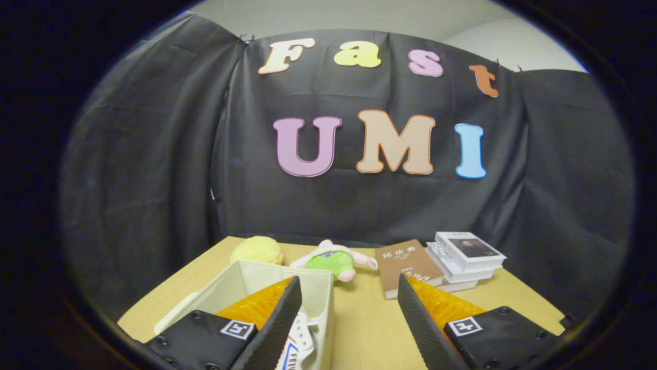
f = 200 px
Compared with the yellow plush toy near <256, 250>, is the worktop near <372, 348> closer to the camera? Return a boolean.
true
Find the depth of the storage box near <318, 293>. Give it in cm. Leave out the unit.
33.1
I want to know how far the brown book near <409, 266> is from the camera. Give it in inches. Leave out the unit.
20.1
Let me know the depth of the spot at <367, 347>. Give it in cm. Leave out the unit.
26.3
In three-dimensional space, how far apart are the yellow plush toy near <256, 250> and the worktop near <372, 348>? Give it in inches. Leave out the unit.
17.4
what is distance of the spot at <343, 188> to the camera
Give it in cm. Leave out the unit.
90.9
